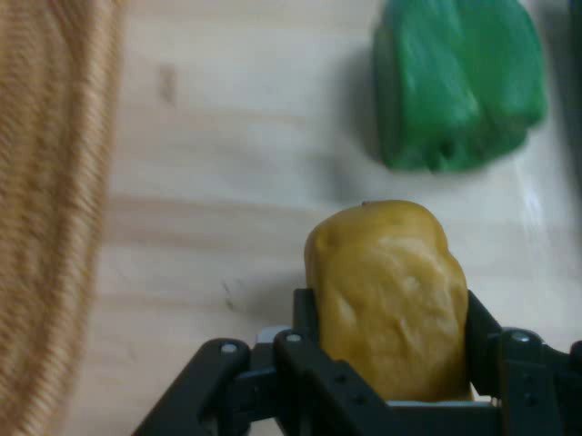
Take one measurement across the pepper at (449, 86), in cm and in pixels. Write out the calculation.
True span: about 7.4 cm
Edges: (374, 86), (544, 86)
Span in pixels = 544 - 374 = 170 px
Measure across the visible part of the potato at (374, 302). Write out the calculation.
True span: about 4.3 cm
Edges: (316, 304), (467, 299)
Span in pixels = sqrt((467 - 316)^2 + (304 - 299)^2) = 151 px
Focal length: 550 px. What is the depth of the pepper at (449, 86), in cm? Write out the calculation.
Depth = focal length * true span / span in pixels = 550 * 7.4 / 170 = 23.9 cm
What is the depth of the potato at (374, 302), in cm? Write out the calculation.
Depth = focal length * true span / span in pixels = 550 * 4.3 / 151 = 15.7 cm
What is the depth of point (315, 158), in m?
0.271
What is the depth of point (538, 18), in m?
0.289
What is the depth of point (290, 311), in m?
0.256
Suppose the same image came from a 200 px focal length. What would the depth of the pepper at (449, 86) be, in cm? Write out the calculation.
Depth = focal length * true span / span in pixels = 200 * 7.4 / 170 = 8.7 cm
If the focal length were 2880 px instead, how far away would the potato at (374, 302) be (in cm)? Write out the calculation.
Depth = focal length * true span / span in pixels = 2880 * 4.3 / 151 = 82.0 cm
